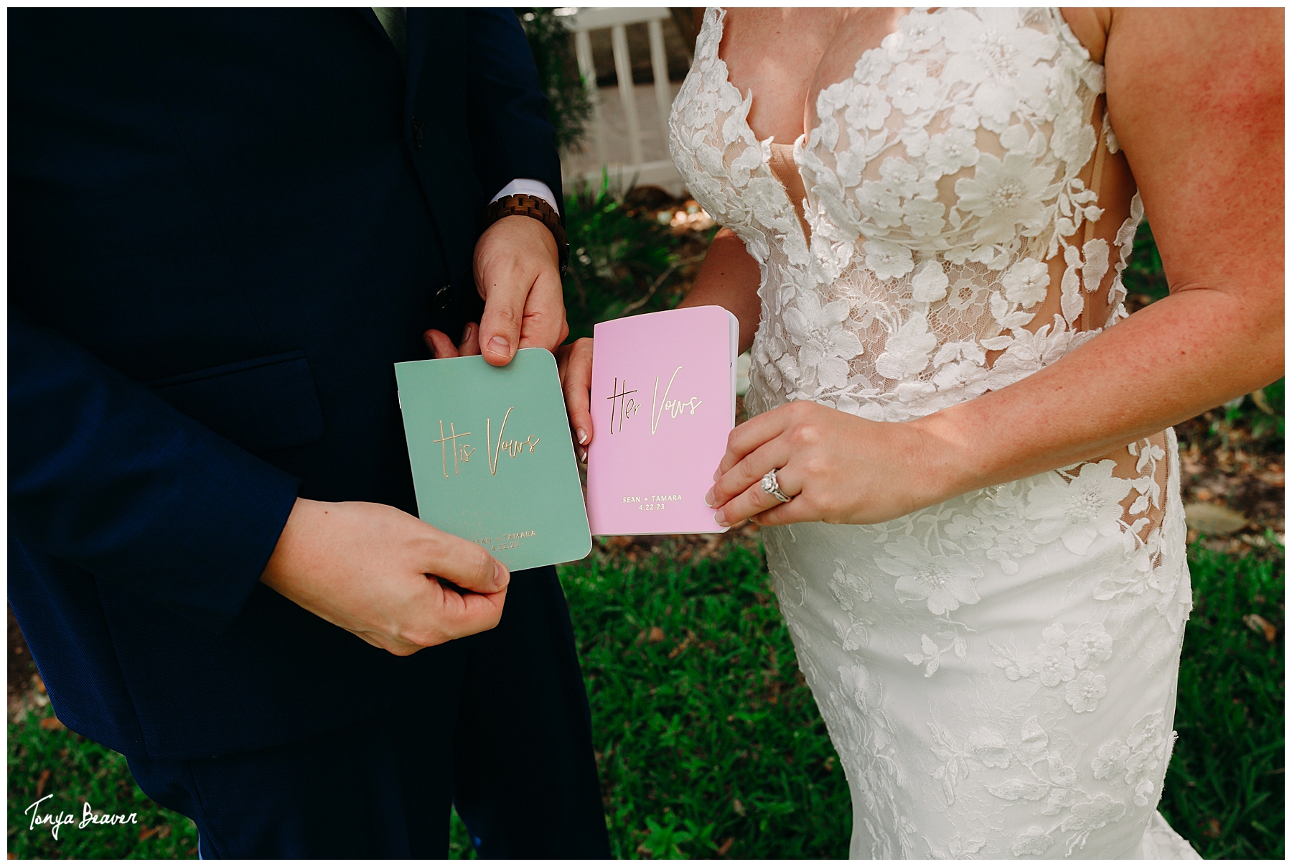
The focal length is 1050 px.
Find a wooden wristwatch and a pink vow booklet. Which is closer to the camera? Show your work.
Wooden wristwatch: at (535, 212), depth ≈ 77.3 cm
Pink vow booklet: at (660, 420), depth ≈ 65.1 cm
Compare the depths: 65.1 < 77.3
Answer: pink vow booklet
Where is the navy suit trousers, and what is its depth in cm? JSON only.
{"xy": [413, 761], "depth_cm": 73.0}
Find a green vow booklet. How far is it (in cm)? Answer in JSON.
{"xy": [497, 455], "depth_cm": 64.9}
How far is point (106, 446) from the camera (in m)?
0.552
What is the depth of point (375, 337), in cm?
65.7
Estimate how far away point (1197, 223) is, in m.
0.554
